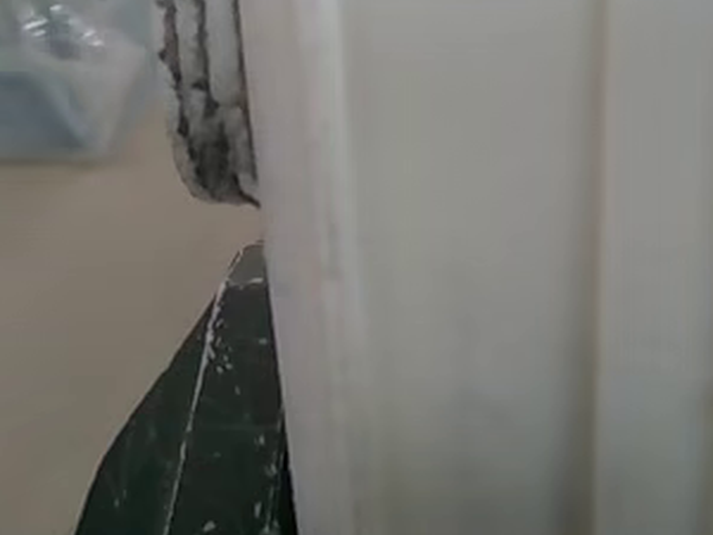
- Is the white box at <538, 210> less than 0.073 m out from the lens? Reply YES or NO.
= YES
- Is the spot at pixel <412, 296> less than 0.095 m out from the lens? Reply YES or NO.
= YES
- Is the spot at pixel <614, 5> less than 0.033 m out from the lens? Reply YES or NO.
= NO
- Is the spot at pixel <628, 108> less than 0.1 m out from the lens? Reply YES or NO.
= YES
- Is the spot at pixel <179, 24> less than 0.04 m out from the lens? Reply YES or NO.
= NO
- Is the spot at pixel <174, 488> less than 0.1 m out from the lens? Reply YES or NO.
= YES
